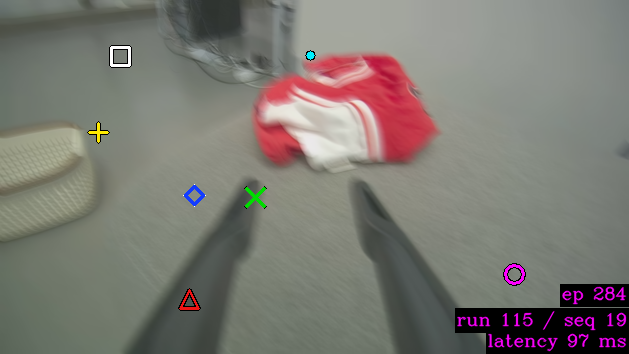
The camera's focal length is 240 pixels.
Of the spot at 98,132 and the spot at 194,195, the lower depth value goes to the spot at 194,195.
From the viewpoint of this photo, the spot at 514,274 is 0.16 m away.
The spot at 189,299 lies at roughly 0.06 m from the camera.
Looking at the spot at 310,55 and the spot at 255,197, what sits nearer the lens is the spot at 255,197.
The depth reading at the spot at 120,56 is 1.50 m.
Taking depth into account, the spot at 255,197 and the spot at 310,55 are 0.92 m apart.
